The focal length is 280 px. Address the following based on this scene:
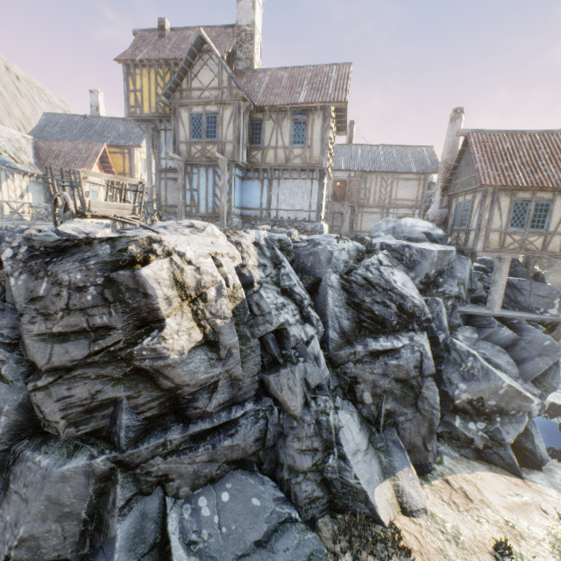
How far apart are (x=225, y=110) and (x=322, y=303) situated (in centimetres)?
1193

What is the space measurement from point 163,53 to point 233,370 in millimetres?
19599

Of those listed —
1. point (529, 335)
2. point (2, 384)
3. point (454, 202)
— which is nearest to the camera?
point (2, 384)

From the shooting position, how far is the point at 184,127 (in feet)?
51.1

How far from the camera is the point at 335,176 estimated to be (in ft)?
82.7

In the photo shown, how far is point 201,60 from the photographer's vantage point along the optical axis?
14820 millimetres

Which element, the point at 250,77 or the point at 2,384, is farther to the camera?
the point at 250,77

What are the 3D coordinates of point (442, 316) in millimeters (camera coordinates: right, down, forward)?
(7441, 1674, 12906)

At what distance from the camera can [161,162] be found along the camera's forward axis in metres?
18.5

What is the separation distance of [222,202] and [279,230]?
453cm

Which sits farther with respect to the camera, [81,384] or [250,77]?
[250,77]

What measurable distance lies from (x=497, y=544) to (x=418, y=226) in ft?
44.0

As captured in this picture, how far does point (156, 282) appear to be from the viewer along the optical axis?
5816 mm

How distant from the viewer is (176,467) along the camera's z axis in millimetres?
6539

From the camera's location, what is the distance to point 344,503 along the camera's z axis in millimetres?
7773

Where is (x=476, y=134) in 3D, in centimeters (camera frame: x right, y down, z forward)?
(1004, -748, 1438)

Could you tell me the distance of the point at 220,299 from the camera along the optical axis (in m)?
6.75

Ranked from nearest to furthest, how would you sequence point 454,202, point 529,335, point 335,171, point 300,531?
1. point 300,531
2. point 529,335
3. point 454,202
4. point 335,171

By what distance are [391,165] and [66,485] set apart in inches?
1079

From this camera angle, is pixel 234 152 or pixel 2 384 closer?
pixel 2 384

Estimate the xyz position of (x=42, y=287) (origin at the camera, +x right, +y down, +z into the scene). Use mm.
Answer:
(-4617, 128, 5441)

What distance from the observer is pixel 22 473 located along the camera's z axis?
552cm

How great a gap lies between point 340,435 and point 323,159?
13.3 m
